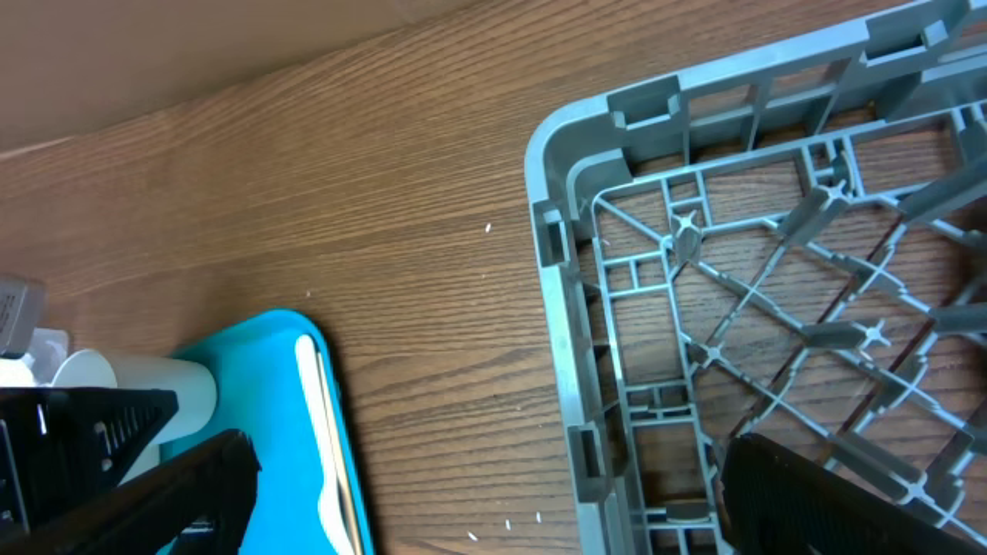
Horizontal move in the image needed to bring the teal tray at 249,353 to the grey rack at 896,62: right.
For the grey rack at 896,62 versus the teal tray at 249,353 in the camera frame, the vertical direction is up.
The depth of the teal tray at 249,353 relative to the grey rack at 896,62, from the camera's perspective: farther.
